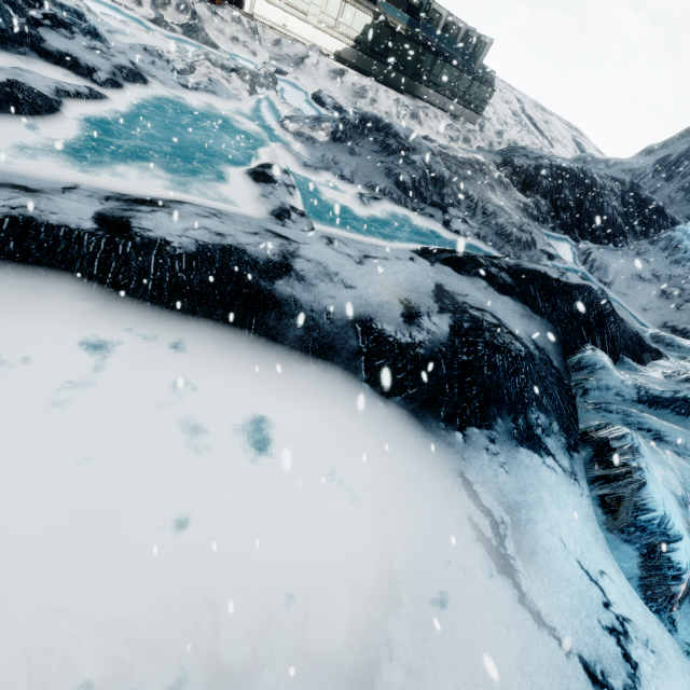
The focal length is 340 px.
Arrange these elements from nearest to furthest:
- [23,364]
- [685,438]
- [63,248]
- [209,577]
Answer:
1. [209,577]
2. [23,364]
3. [63,248]
4. [685,438]

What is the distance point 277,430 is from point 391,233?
7.30 m

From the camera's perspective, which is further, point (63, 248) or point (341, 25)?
point (341, 25)

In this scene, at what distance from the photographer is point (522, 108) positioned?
46594mm

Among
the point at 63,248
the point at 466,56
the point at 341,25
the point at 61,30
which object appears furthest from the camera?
the point at 466,56

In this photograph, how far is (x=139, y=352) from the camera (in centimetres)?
400

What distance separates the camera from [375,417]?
462 cm

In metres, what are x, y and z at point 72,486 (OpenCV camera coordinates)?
(-2.37, 1.23, 3.00)

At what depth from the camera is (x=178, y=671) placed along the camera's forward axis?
246 centimetres

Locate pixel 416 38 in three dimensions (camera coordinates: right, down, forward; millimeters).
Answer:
(4760, -20365, 22906)

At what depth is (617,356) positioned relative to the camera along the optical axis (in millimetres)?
8227

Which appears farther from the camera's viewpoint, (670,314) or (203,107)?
(670,314)

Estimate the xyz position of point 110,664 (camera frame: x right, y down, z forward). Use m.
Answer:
(-1.62, 2.21, 2.39)

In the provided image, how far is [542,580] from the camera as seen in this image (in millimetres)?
3895

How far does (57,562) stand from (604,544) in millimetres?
5981

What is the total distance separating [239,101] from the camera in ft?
37.7

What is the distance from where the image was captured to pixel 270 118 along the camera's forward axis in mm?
12492

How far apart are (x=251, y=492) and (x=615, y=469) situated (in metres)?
5.11

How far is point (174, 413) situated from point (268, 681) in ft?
8.18

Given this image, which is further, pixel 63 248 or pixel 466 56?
pixel 466 56

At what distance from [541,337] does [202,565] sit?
721cm

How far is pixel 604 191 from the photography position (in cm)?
2209

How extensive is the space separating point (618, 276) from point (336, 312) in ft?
49.7
